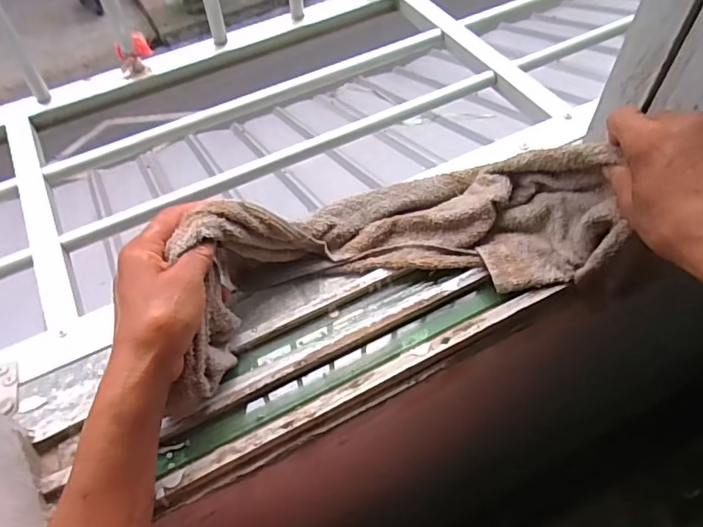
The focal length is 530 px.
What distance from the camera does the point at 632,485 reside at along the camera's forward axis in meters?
0.920

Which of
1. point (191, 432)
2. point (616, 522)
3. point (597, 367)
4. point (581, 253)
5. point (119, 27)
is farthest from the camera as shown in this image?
point (597, 367)

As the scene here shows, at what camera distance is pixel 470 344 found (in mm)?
421

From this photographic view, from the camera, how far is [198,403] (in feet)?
1.252

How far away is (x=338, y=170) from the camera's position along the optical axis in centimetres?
197.6

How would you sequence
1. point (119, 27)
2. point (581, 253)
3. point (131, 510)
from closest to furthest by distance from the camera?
point (131, 510) < point (581, 253) < point (119, 27)

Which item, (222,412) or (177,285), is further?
(222,412)

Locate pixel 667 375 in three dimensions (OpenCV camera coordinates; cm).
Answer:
(55.8, 19.9, 95.9)

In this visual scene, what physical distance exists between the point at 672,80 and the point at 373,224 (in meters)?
0.244

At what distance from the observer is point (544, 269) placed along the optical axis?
44.6 centimetres

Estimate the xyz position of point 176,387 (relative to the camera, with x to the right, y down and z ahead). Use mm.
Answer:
(-123, 87, 370)

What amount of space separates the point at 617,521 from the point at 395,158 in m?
1.445

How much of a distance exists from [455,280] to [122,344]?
263 millimetres

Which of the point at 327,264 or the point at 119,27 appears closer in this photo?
the point at 327,264

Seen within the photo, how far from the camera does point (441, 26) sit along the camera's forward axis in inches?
28.18

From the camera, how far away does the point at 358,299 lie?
17.85 inches

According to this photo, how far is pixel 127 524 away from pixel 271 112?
2339 millimetres

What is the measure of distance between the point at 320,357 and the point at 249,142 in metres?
2.149

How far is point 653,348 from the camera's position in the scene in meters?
0.975

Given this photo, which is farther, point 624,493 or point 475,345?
point 624,493

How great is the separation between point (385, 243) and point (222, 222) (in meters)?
0.153

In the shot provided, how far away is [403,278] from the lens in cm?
46.3

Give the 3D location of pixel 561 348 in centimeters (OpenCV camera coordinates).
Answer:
(41.4, 16.8, 106.5)
